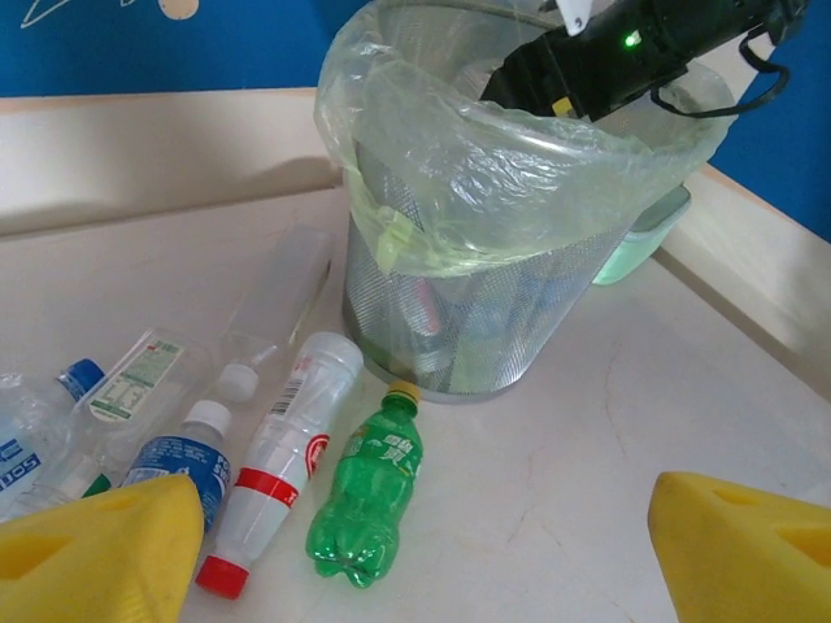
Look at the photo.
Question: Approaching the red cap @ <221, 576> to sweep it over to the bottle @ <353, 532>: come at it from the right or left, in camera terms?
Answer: left

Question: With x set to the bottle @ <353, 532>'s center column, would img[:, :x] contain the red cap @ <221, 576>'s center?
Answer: yes

